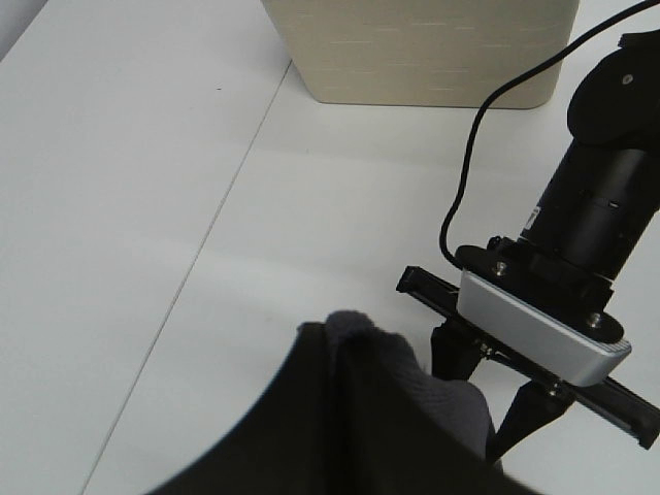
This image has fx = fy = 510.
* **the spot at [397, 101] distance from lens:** 65.2 centimetres
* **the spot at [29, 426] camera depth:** 58.5 centimetres
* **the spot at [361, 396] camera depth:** 8.5 centimetres
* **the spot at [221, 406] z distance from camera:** 53.6 centimetres
